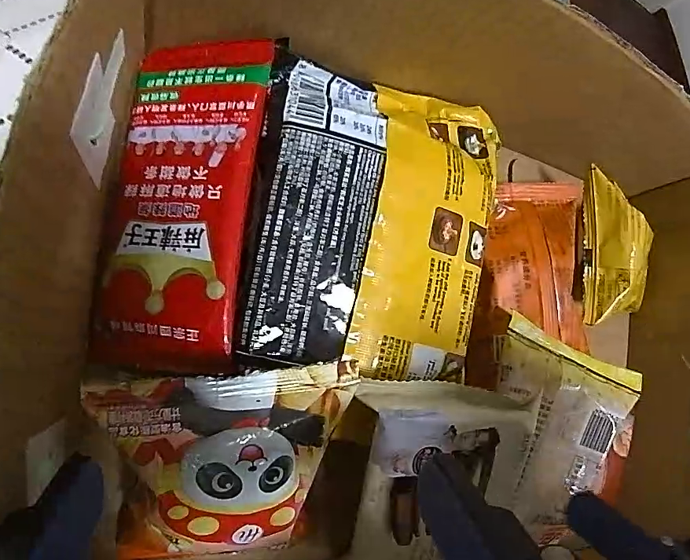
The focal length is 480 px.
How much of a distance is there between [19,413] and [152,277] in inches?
3.12

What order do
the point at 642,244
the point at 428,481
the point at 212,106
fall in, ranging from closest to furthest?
the point at 428,481 → the point at 212,106 → the point at 642,244

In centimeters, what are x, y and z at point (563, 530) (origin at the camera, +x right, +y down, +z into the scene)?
(11.5, 11.9, 20.1)

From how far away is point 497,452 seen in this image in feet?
0.533

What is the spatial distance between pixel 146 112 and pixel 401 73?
111 millimetres

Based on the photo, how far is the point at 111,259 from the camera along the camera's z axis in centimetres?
16.6

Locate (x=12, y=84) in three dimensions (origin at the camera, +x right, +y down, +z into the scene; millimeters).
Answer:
(-137, -90, 160)

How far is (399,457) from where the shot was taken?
16.0 centimetres

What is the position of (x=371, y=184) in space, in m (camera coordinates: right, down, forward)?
(0.010, -0.035, 0.178)

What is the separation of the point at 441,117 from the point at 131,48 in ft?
0.445

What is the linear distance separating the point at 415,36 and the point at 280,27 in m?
0.053

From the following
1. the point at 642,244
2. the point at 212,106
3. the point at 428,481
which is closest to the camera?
the point at 428,481

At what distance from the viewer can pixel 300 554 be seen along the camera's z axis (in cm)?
18.6

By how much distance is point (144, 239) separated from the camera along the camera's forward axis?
0.166 m

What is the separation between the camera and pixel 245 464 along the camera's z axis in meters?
0.133

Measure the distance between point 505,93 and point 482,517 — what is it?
18.8 centimetres

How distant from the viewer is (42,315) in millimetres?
108

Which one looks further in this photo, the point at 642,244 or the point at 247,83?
the point at 642,244

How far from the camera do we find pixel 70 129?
110 millimetres

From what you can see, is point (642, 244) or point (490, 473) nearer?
point (490, 473)

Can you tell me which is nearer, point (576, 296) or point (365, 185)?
point (365, 185)

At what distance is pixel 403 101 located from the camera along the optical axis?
0.685 feet

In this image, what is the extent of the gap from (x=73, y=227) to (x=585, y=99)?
0.733 ft
